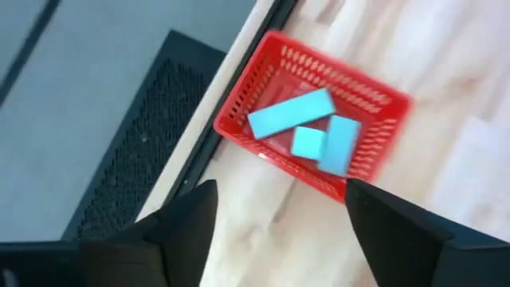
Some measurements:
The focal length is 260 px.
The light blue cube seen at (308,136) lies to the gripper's right.
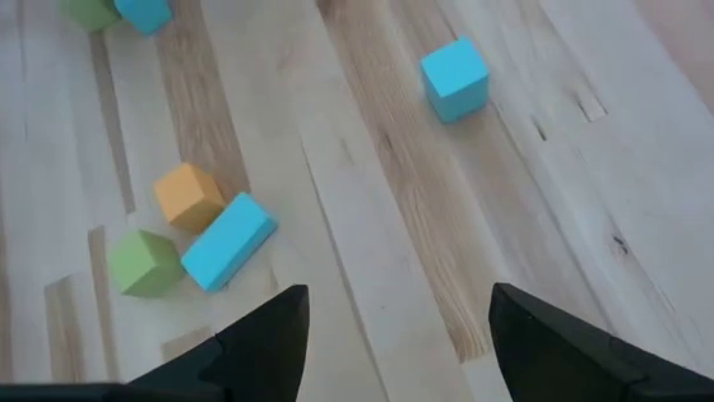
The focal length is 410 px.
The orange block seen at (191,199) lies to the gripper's left.
